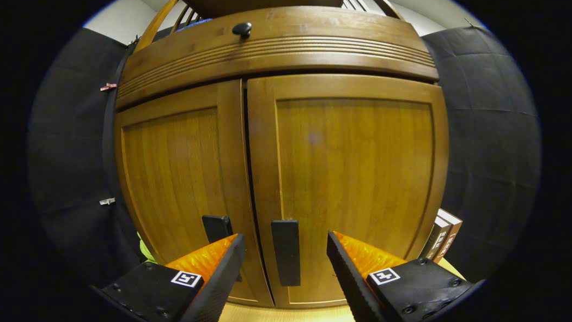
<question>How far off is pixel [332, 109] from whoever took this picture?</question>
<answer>Roughly 7.1 inches.</answer>
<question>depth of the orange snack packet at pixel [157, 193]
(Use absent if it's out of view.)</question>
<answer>absent</answer>
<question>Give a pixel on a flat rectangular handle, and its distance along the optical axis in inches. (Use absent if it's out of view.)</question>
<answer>[285, 251], 8.0 inches</answer>
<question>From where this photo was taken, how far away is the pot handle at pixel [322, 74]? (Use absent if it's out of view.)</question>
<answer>absent</answer>
